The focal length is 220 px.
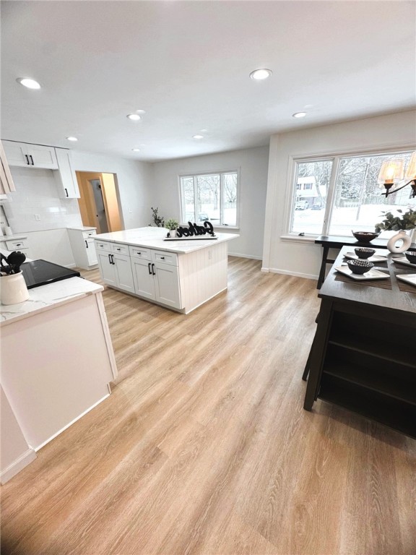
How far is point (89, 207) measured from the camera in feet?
23.2

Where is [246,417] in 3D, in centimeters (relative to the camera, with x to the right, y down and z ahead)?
(27, 98, 153)

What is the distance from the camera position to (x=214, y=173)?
17.9ft

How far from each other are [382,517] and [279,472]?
470mm

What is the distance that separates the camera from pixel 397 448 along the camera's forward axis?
1309 millimetres

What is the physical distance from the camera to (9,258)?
127cm

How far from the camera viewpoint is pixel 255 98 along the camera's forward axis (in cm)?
240

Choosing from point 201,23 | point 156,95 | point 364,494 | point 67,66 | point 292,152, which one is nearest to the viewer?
point 364,494

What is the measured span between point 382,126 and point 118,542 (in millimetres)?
4756

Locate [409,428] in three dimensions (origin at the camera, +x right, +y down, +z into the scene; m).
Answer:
(1.15, 0.86, 1.24)

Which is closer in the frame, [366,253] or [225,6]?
[225,6]

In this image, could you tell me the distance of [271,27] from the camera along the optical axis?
1.43 metres

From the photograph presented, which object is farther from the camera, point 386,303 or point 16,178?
point 16,178

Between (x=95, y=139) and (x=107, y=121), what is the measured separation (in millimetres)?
1117

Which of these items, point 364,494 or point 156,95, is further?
point 156,95

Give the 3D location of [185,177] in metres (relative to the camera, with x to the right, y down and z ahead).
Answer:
(-0.64, -2.79, 6.09)

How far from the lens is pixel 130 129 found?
3363 millimetres

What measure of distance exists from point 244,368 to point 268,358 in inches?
10.8

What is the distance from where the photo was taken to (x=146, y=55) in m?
1.66

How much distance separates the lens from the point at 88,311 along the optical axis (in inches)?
57.6

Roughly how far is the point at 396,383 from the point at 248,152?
497 cm

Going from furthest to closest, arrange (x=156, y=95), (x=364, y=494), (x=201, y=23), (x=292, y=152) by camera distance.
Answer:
1. (x=292, y=152)
2. (x=156, y=95)
3. (x=201, y=23)
4. (x=364, y=494)

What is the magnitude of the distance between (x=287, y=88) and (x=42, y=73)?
221cm
